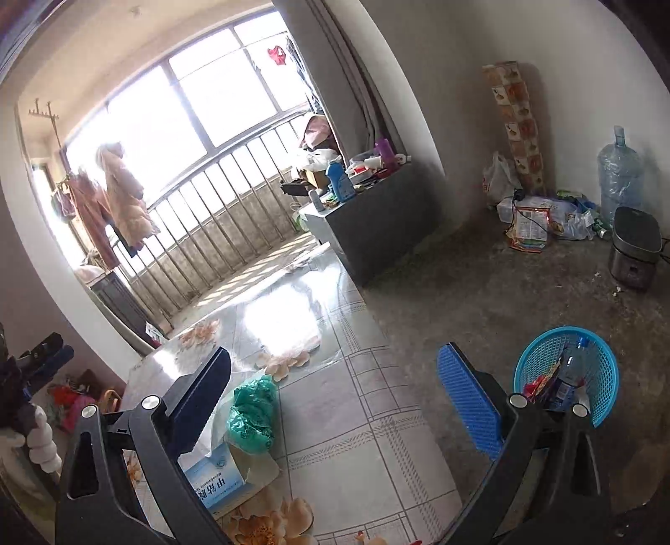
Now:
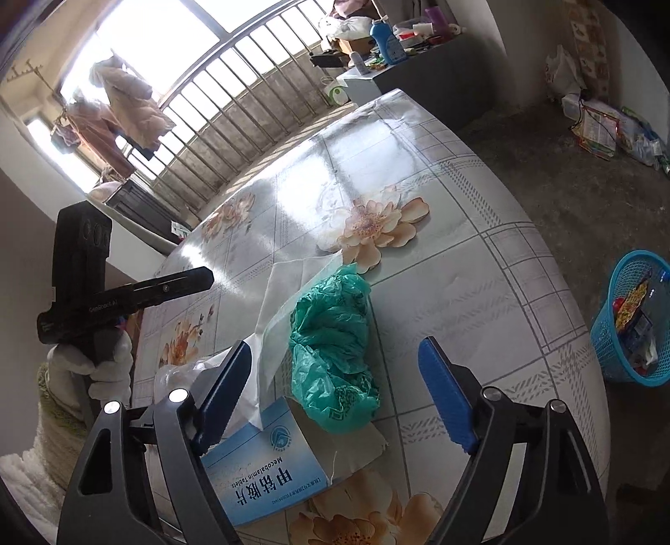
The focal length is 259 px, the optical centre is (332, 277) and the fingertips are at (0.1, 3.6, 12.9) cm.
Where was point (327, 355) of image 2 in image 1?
[247, 416]
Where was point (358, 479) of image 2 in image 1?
[265, 492]
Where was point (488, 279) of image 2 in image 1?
[343, 382]
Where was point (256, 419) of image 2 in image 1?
[209, 454]
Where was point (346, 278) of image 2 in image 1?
[262, 381]
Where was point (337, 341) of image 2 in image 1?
[253, 411]
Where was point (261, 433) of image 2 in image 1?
[211, 459]
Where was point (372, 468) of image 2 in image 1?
[272, 485]
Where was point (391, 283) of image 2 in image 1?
[292, 386]
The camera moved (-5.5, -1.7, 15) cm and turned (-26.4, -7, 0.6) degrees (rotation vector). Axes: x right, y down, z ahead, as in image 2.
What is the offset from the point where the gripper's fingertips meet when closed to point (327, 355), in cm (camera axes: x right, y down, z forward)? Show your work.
Same point in image 1: (247, 416)
Lens distortion: too large to triangulate
Depth by eye ≈ 13.5 cm
Right of the camera = (x - centre x) * depth / focal length = (327 - 332) * 13.5 / 259 = -0.3 cm
Down from the camera = (y - centre y) * depth / focal length = (355 - 277) * 13.5 / 259 = 4.1 cm
Offset = (right, down, depth) - fingertips = (-0.3, 4.1, 13.5) - (0.1, 3.6, 12.9) = (-0.4, 0.5, 0.6) cm
Between the fingers? yes
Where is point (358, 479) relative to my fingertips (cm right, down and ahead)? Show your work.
Same point in image 1: (265, 492)
Lens distortion: too large to triangulate
Depth by eye ≈ 12.8 cm
Right of the camera ≈ 1.7 cm
Down from the camera ≈ 13.0 cm
Offset = (right, down, depth) - fingertips = (1.7, 13.0, 12.8) - (0.1, 3.6, 12.9) = (1.6, 9.4, -0.1) cm
Between the fingers? no
